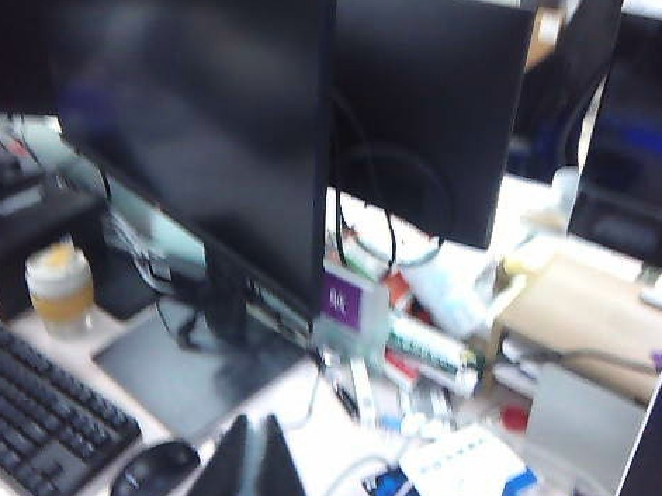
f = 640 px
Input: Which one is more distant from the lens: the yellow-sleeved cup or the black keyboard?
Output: The yellow-sleeved cup
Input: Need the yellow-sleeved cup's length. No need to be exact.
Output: About 14 centimetres
